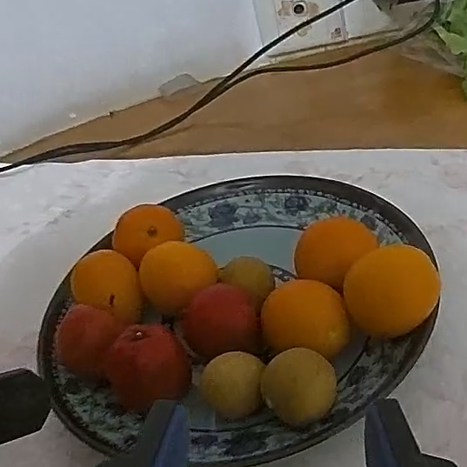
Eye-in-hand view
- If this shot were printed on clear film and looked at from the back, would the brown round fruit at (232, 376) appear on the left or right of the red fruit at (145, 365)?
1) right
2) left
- 2) left
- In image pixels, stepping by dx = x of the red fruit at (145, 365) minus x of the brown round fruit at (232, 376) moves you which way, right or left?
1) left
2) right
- 1) left
